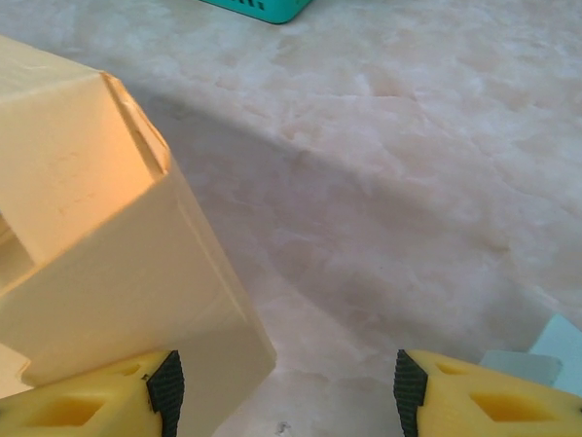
| pixel x=492, y=152 / the box at pixel x=122, y=279 distance | 252mm |
| the box at pixel x=122, y=279 depth | 81mm |
| camera range to pixel x=477, y=395 | 69mm |
| distance camera to pixel x=548, y=27 | 321mm |
| depth reading for pixel x=438, y=301 | 206mm |
| more distant of pixel x=538, y=283 / pixel x=193, y=71 | Pixel x=193, y=71 |
| camera range to pixel x=112, y=61 | 325mm |
| depth at pixel x=492, y=152 | 257mm |
